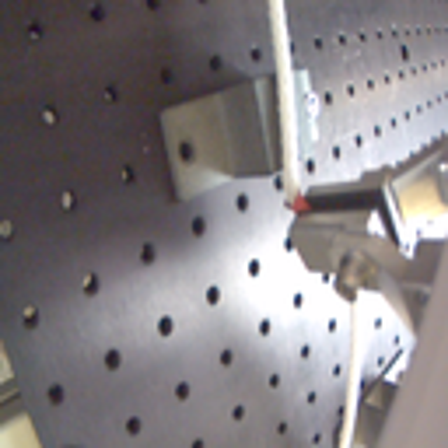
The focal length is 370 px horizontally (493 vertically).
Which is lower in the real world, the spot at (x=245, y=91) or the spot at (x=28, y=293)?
spot at (x=28, y=293)
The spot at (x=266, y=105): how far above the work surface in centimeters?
2.9
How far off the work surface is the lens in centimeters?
13.6
